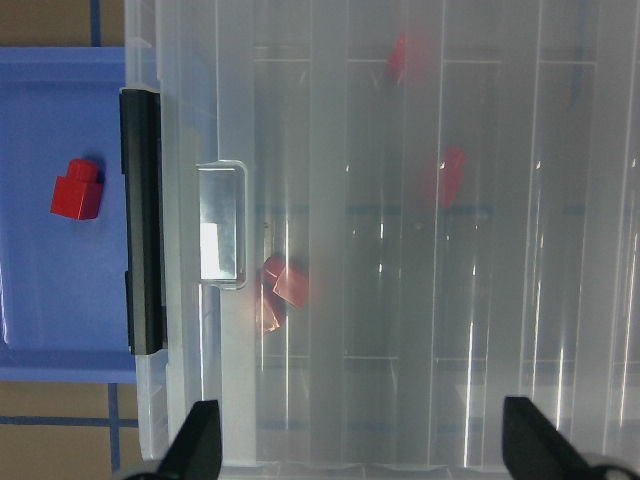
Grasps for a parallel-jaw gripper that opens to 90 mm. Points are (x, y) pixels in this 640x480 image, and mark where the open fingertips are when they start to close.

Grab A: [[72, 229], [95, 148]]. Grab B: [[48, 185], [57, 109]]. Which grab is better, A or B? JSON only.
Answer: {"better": "A", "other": "misses"}

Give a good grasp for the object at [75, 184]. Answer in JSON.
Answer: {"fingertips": [[43, 181], [121, 204]]}

